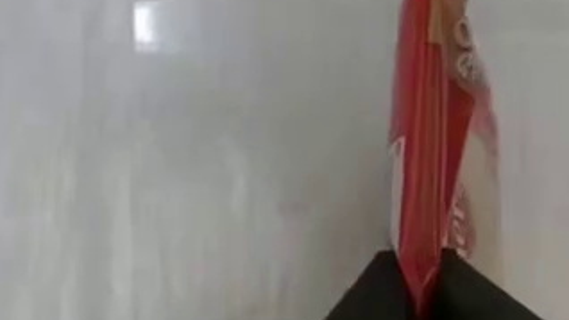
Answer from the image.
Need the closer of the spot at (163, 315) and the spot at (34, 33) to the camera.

The spot at (163, 315)

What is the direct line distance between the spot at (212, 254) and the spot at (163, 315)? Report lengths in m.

~0.022 m

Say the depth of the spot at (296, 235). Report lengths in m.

~0.180 m

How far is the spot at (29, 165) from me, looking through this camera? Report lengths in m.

~0.181 m

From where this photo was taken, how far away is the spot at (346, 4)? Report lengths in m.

~0.210 m

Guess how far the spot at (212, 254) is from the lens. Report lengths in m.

~0.176 m

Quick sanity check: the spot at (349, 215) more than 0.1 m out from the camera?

Yes

